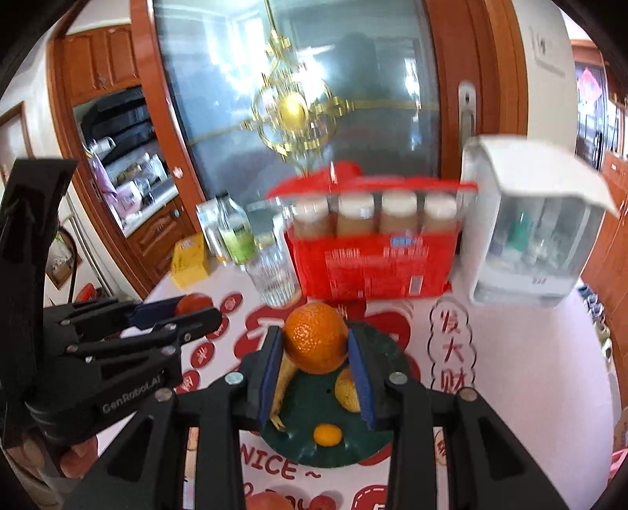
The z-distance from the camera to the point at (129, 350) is 87 mm.
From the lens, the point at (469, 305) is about 374 mm away.
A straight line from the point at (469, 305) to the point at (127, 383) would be 474 mm long.
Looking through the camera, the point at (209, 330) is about 144 mm away.
